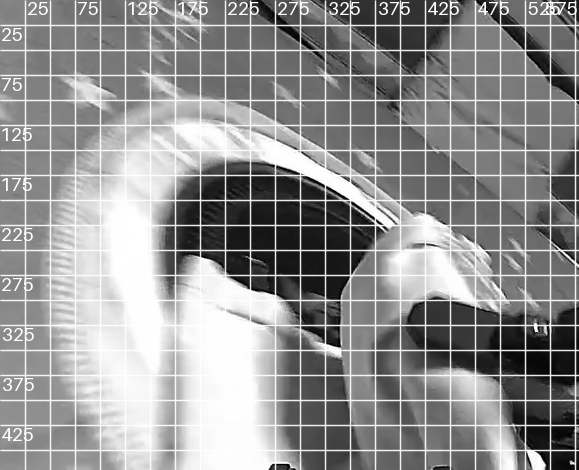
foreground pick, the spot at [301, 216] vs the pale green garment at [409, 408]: The pale green garment at [409, 408].
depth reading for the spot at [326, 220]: 38.4 cm.
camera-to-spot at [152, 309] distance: 24.0 cm.
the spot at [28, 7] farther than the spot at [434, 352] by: 12.5 cm.
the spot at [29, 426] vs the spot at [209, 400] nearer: The spot at [29, 426].
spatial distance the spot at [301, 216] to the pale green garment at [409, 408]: 18.1 cm.
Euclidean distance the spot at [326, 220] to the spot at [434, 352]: 19.0 cm.
